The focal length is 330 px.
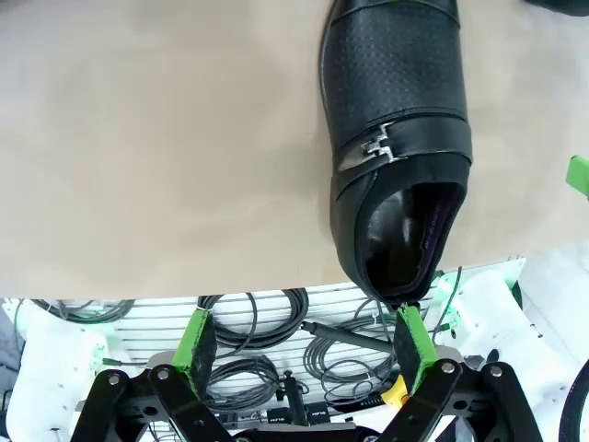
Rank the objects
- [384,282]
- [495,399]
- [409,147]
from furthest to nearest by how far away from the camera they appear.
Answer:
[384,282] → [409,147] → [495,399]

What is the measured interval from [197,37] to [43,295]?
30.4 cm

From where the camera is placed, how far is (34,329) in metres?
0.442

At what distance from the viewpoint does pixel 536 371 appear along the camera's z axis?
1.316 ft

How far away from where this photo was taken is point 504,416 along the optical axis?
0.068 m

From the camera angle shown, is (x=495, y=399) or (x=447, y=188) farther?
(x=447, y=188)

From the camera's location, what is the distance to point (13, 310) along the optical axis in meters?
0.444

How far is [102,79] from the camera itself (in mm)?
193

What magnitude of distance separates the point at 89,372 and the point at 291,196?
47.8 centimetres

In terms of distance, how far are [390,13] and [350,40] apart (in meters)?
0.032

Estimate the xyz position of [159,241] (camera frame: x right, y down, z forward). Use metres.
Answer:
(-0.117, 0.015, 0.273)

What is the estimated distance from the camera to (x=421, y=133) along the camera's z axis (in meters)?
0.172

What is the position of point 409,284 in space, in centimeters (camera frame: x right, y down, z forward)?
(8.3, 4.3, 22.8)

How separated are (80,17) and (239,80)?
0.130m

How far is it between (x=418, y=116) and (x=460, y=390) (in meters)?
0.145

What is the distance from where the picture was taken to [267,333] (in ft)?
1.823

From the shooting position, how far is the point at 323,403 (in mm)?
724

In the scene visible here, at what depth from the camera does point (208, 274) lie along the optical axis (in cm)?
30.1

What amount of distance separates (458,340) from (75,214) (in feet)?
2.204

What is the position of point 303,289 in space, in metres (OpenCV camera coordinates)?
(0.014, 0.103, 0.520)

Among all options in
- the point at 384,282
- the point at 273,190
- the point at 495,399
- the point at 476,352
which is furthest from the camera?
the point at 476,352

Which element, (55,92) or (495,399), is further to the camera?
(55,92)
